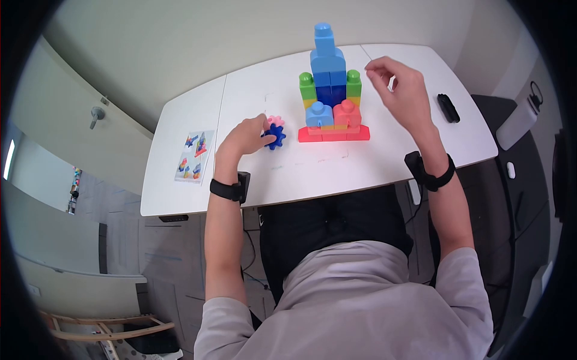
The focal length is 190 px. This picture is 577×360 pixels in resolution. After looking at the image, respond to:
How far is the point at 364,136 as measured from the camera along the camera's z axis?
0.448 m

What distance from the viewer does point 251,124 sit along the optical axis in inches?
15.29

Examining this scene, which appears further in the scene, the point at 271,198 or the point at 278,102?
the point at 278,102

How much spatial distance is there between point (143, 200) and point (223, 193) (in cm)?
54.0

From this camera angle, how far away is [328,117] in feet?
1.281

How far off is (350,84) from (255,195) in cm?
35.7

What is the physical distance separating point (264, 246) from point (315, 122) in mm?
413

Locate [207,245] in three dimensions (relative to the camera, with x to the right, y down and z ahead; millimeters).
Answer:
(-163, 147, 344)

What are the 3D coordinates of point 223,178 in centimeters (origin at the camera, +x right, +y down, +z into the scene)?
(-11.9, 0.4, 34.4)

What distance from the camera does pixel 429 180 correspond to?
9.98 inches

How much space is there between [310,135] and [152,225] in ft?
5.906

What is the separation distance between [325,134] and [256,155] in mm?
202

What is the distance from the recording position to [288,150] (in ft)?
1.648

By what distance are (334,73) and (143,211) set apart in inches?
31.76

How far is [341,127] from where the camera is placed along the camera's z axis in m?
0.422

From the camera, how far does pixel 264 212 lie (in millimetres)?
564

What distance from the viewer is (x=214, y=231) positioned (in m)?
0.340

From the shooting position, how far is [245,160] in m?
0.525

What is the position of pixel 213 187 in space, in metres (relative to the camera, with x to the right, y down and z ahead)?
(-0.147, 0.023, 0.356)
